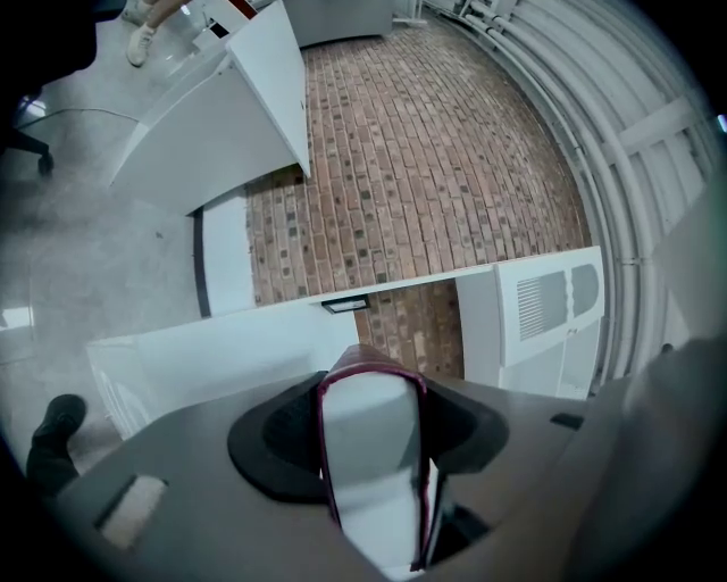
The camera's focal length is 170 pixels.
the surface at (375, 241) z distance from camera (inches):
28.6
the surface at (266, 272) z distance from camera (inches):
29.7
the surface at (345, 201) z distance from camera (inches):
28.6
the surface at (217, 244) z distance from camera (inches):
28.5
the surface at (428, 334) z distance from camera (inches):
28.8
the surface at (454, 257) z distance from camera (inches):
28.1
